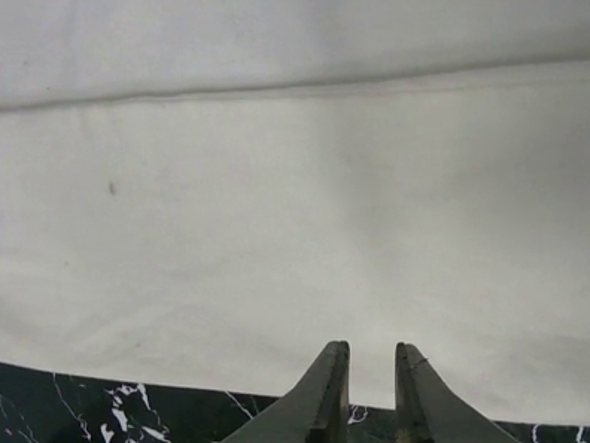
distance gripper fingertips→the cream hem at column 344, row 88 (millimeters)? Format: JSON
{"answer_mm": 88}
